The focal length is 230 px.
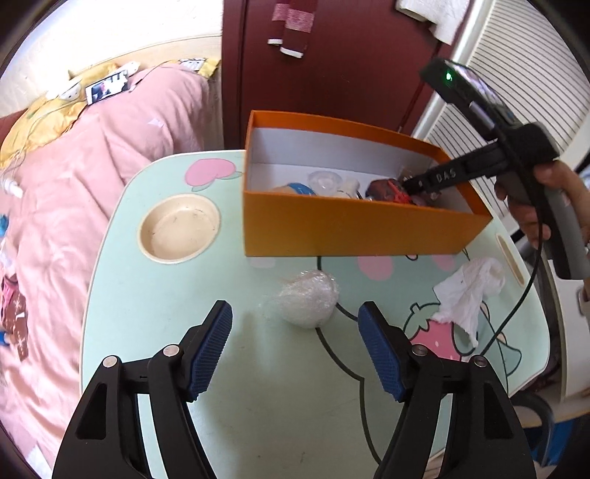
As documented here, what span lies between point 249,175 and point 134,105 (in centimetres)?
40.9

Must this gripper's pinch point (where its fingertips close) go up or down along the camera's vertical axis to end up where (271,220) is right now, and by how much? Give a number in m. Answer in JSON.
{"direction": "up", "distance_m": 0.052}

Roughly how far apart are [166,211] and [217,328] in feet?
0.516

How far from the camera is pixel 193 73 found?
17.68 inches

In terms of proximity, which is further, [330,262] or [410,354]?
[330,262]

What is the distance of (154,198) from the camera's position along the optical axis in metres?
0.199

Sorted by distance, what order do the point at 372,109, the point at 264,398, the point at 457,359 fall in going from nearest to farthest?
the point at 264,398 → the point at 457,359 → the point at 372,109

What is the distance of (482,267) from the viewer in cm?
15.8

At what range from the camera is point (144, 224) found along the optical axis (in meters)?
0.180

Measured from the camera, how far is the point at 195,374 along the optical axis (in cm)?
6.3

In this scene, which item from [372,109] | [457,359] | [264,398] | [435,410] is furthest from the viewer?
[372,109]

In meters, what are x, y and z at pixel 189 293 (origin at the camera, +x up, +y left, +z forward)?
(-0.034, 0.076, 0.152)

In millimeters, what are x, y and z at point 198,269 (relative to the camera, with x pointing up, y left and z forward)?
(-17, 72, 163)

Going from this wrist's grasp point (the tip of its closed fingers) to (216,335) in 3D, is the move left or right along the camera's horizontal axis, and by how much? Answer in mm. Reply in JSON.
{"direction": "left", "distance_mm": 33}

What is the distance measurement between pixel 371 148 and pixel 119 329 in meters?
0.301

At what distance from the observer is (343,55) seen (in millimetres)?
544

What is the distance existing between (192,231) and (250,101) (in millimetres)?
730

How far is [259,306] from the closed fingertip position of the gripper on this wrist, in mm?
34

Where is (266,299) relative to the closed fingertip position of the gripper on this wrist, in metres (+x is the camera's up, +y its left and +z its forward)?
(-0.002, 0.018, 0.028)

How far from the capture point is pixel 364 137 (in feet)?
0.720

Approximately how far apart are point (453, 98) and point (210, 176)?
23.9cm

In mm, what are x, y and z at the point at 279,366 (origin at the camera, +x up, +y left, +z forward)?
(-77, 8, 133)

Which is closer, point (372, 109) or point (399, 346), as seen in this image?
point (399, 346)

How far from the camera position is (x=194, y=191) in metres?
0.210

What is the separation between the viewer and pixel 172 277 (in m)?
0.157

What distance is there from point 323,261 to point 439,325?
0.398 ft

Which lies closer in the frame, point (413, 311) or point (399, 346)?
point (399, 346)
